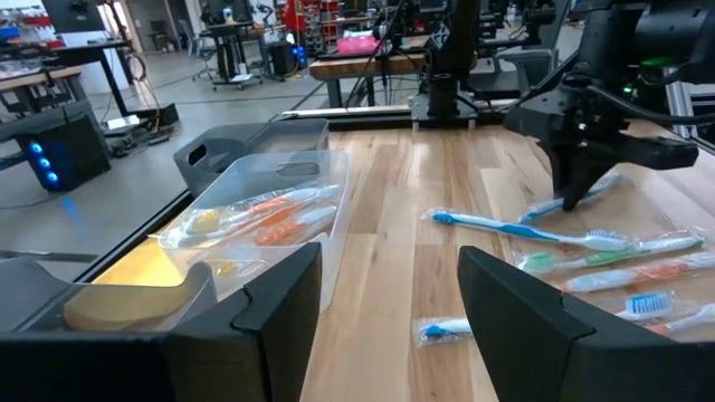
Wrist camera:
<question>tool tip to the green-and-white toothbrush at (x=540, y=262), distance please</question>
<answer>26.4 centimeters</answer>
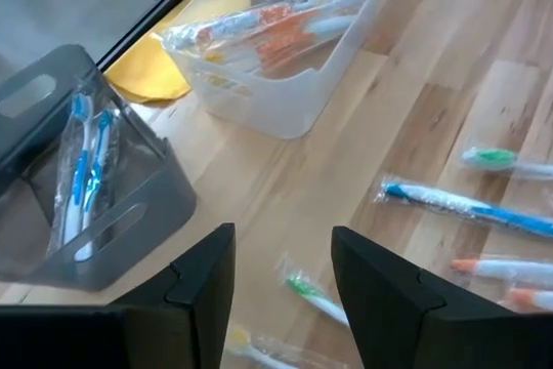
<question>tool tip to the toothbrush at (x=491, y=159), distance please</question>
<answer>22.4 centimeters</answer>
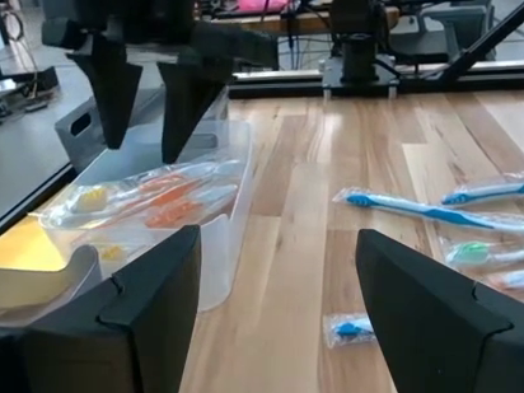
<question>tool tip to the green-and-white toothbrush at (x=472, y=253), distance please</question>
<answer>27.0 centimeters</answer>
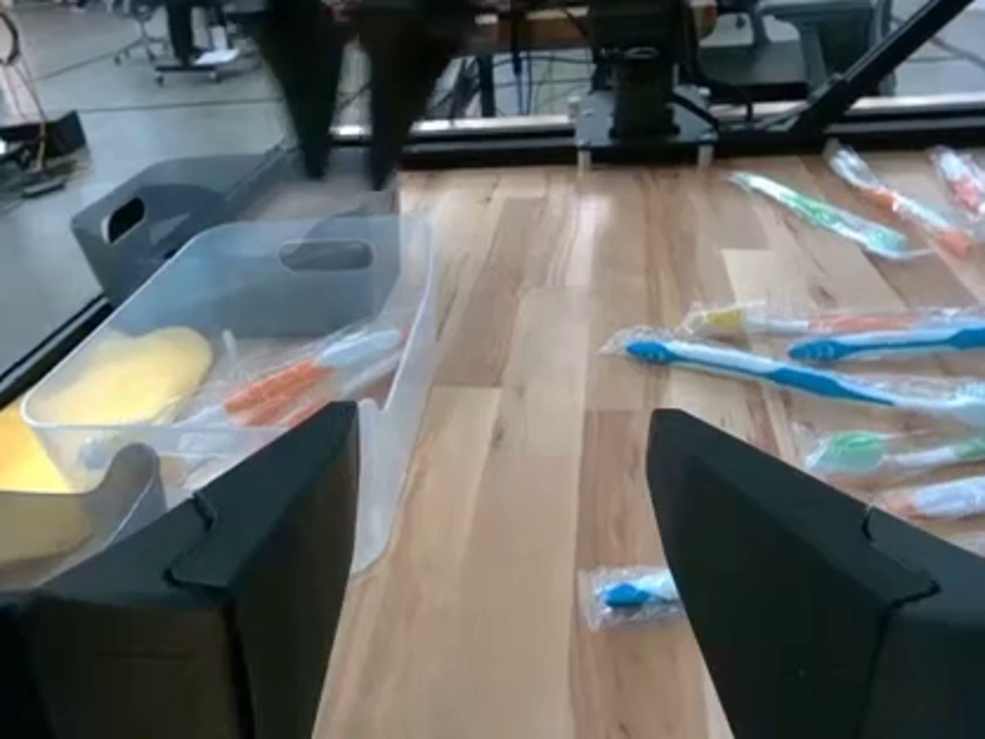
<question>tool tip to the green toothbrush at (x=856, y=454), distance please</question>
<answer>26.9 centimeters</answer>
